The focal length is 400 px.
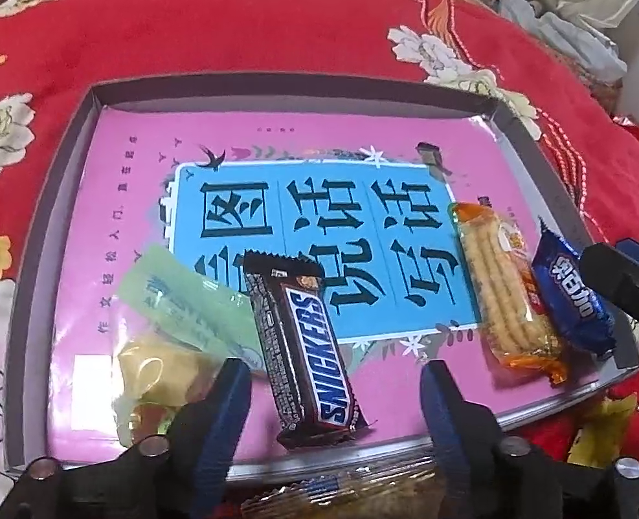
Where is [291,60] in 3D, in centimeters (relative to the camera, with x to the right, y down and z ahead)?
(-2.6, -16.9, 31.0)

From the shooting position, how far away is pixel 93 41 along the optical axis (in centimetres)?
28.7

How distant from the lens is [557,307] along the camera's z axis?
0.551 ft

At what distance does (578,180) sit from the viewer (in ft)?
0.91

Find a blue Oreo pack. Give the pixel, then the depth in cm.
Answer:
(574,299), 16.0 cm

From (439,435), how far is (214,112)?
23.4 centimetres

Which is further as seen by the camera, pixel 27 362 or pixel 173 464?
pixel 27 362

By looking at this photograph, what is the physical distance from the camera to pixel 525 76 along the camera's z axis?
1.251 ft

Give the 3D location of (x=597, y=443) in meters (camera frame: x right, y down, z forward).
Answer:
(0.141, 0.094, 0.152)

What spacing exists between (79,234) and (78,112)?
0.08 metres

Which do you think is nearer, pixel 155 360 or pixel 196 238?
pixel 155 360

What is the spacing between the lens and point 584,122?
0.34 meters

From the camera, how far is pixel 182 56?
0.955 ft

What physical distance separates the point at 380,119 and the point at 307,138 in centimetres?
6.0

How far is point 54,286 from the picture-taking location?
0.16 metres

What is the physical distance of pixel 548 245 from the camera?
6.86 inches

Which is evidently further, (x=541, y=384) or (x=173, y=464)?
(x=541, y=384)

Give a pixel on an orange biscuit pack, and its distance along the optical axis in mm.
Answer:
(506,292), 179 mm

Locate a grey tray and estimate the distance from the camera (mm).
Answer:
(24, 315), 136 mm

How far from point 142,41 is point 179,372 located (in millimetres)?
310
